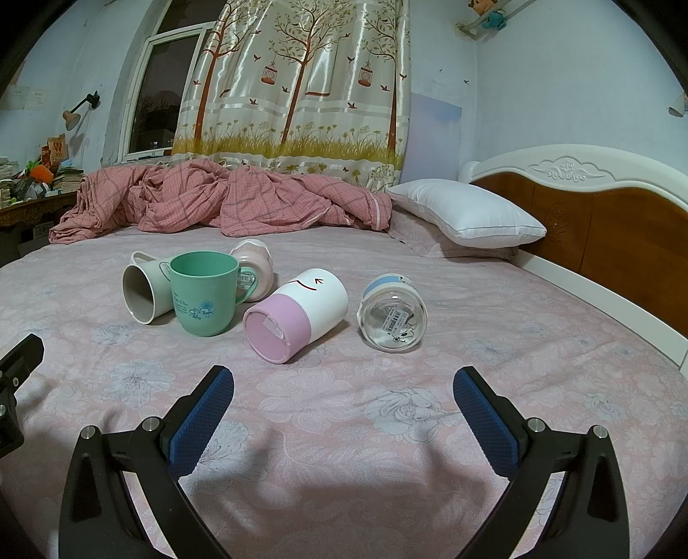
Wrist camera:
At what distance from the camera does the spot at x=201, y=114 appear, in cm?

roughly 94.2cm

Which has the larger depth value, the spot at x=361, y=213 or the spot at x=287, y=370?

the spot at x=361, y=213

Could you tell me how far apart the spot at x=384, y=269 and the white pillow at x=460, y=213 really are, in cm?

roughly 31.2cm

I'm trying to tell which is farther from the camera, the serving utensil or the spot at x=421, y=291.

I can't see the serving utensil here.

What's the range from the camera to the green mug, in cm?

roughly 25.9cm

